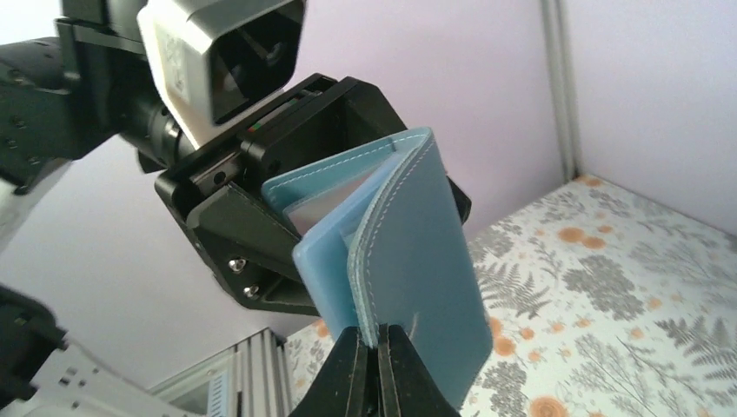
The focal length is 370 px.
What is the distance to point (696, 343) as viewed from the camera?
456 mm

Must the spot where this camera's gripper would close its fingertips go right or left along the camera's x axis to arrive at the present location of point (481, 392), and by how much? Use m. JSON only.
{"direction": "right", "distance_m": 0.151}

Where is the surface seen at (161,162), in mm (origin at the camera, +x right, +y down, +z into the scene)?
(-115, -27, 204)

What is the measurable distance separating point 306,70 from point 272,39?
0.471m

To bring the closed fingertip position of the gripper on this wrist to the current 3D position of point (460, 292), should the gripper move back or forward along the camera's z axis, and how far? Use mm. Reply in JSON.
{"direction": "forward", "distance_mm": 27}

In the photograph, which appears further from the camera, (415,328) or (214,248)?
(214,248)

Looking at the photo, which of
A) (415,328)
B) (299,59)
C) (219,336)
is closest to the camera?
(415,328)

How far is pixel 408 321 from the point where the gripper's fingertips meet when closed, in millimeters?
10

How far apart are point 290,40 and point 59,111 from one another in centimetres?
13.0

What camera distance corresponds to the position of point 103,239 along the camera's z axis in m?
0.596

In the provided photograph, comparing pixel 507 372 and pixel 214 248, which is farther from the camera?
pixel 507 372

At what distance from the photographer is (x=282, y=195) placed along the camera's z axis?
14.7cm

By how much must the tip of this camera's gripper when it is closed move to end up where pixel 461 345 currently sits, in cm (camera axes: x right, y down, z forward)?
(2.9, 1.0, 2.8)

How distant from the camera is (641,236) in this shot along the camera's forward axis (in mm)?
606

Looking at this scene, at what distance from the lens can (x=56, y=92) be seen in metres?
0.176

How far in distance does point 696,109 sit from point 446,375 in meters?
0.612

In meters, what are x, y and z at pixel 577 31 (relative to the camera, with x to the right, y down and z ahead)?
(0.351, -0.305, 0.625)

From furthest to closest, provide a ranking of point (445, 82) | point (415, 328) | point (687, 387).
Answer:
point (445, 82) → point (687, 387) → point (415, 328)

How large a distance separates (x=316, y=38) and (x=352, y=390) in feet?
1.888

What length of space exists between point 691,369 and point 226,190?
561mm

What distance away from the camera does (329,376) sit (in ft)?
0.214

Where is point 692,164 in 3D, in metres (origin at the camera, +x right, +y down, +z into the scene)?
(0.485, -0.071, 0.555)

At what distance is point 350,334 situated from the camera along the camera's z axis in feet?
0.275

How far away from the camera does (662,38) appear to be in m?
0.504

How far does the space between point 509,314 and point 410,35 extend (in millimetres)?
469

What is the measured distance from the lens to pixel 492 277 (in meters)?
0.656

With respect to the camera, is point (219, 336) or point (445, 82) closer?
point (445, 82)
